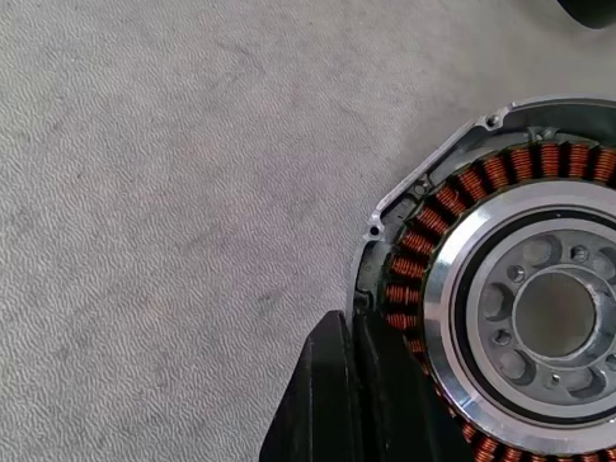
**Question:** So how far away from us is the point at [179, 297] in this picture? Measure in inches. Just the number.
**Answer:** 4.4

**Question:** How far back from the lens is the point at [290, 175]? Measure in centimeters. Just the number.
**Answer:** 12.3

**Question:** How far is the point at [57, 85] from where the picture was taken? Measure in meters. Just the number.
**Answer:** 0.111

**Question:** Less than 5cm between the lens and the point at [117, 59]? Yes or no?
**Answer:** No.

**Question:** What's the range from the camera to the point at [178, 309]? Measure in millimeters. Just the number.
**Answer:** 111

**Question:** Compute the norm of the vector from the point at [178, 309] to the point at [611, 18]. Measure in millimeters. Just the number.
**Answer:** 166

